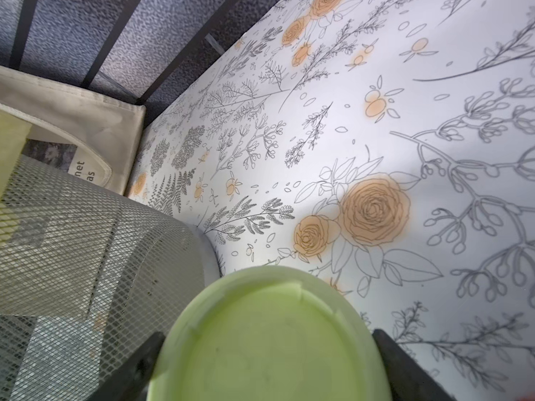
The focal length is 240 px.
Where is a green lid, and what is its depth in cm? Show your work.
Pixel: (270, 352)
Endpoints: (164, 343), (374, 343)
Size in the image = 374 - 164 = 210 px
True size ≈ 7.0 cm
Distance = focal length * true size / size in the image = 240 * 7.0 / 210 = 8.0 cm
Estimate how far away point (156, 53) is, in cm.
40.9
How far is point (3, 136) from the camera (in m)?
0.131
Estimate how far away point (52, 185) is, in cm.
14.7
